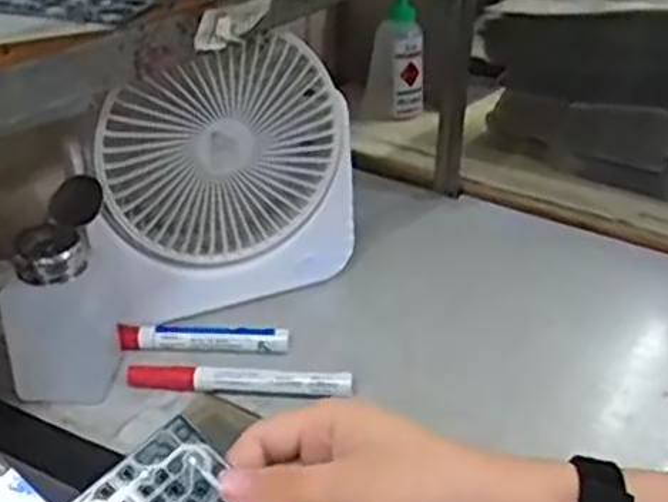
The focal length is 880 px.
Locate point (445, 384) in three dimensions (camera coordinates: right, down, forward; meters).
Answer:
(0.076, 0.091, 0.594)

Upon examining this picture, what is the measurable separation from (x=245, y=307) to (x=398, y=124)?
0.400 meters

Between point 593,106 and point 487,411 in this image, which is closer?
point 487,411

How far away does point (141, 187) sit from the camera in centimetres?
59.2

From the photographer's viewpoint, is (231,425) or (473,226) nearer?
(231,425)

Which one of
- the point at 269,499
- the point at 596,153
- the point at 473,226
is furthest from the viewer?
the point at 596,153

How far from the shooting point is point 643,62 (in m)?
0.785

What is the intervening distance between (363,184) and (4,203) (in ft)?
1.042

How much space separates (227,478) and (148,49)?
0.198 metres

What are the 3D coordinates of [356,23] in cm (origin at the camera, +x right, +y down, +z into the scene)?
(2.7, -26.3, 103.6)

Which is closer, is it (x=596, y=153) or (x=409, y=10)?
(x=596, y=153)

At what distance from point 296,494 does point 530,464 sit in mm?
103

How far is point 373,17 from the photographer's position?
3.320 feet

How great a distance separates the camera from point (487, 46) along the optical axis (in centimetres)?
86.2

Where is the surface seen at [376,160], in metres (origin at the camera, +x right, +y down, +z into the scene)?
(0.043, -0.090, 0.887)

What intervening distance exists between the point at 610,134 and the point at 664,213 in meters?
0.093

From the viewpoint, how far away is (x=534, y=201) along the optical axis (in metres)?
0.823

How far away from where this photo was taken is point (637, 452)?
53.2 centimetres

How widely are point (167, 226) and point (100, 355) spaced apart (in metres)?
0.098

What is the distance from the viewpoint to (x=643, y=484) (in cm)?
37.8

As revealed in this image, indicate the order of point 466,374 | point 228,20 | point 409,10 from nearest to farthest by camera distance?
point 228,20 < point 466,374 < point 409,10

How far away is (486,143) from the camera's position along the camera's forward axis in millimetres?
915

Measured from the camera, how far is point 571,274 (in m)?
0.688
